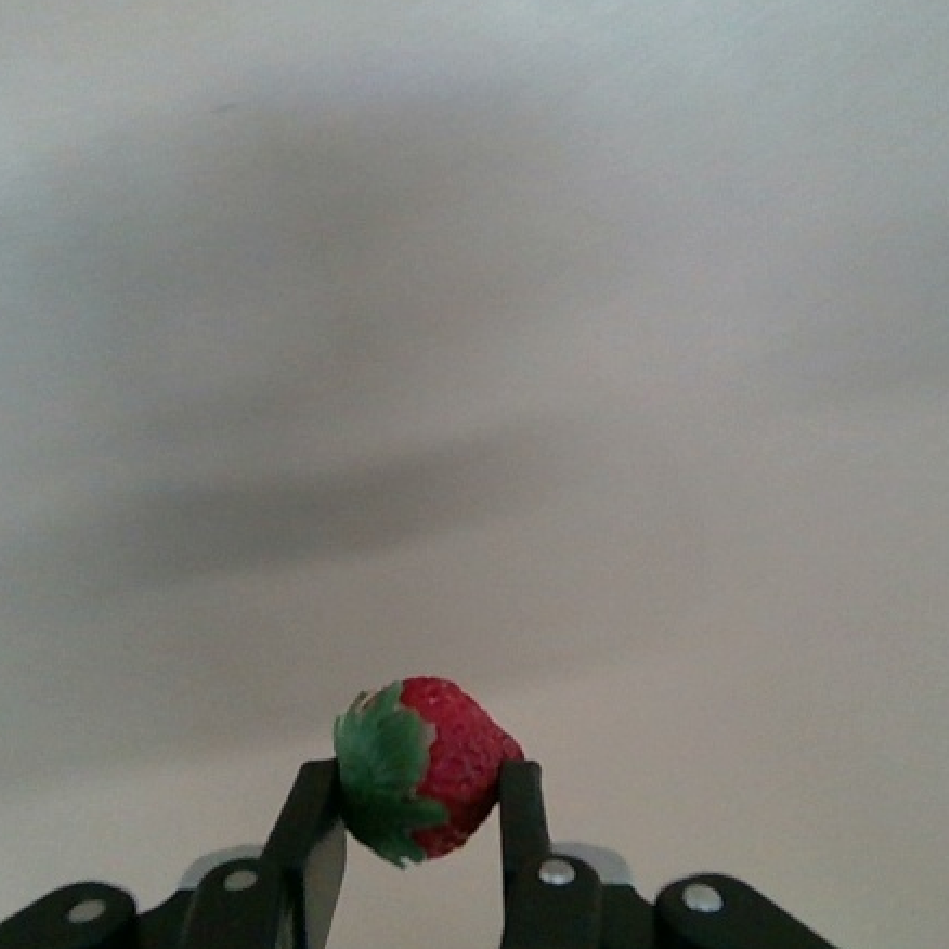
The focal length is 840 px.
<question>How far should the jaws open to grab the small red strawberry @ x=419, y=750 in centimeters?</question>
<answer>Close to 3.0 cm.</answer>
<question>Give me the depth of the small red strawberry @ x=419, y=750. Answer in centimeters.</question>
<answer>14.4 cm.</answer>
